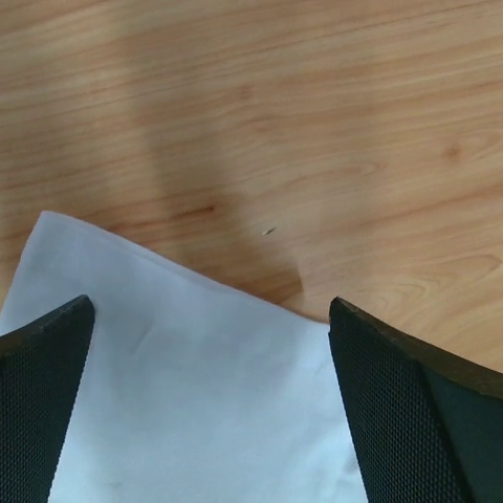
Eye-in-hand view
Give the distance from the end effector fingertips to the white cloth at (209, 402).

4.4 cm

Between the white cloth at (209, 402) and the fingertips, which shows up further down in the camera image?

the white cloth at (209, 402)

